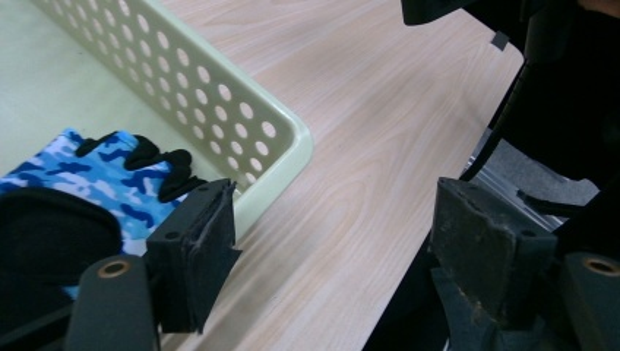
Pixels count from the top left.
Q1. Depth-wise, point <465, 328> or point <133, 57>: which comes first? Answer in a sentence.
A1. Point <133, 57> is the nearer one.

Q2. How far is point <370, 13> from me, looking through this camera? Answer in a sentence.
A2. I'd say 40.1 cm.

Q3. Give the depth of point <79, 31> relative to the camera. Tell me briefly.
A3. About 21.6 cm from the camera.

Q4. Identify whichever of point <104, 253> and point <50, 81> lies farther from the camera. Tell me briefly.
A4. point <50, 81>

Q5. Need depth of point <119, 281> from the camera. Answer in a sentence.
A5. It's 6.0 cm away.

